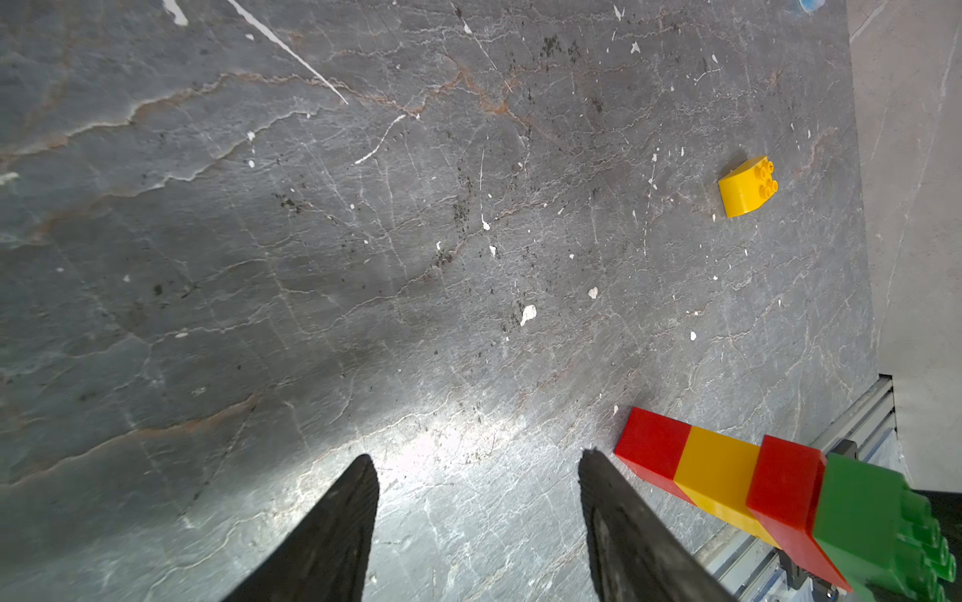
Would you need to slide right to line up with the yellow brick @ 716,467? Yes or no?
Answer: yes
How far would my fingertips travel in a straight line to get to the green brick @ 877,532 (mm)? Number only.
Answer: 129
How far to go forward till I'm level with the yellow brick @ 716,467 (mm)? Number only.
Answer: 49
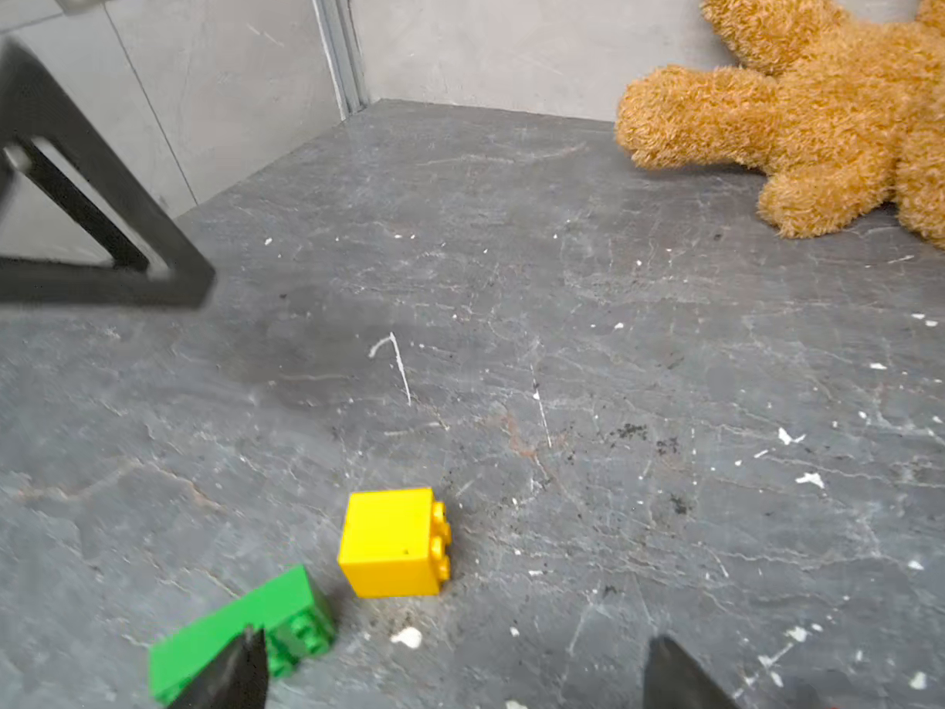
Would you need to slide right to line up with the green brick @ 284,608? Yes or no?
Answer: no
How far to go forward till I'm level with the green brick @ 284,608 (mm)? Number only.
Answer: 75
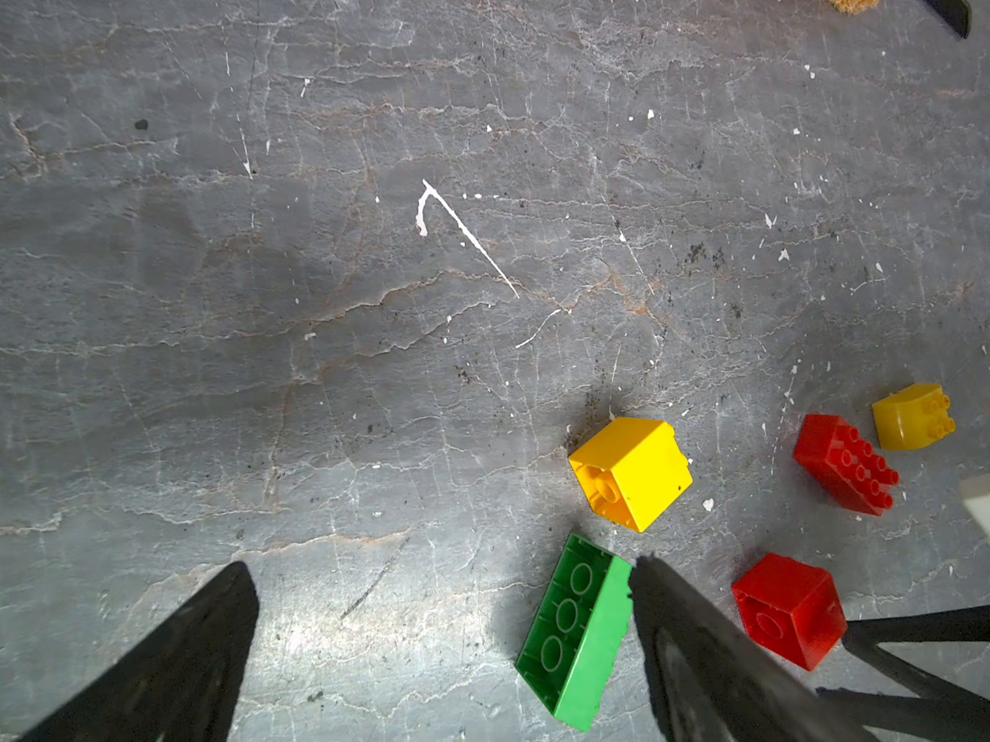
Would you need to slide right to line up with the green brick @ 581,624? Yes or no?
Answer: yes
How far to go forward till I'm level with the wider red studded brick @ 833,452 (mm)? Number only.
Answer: 138
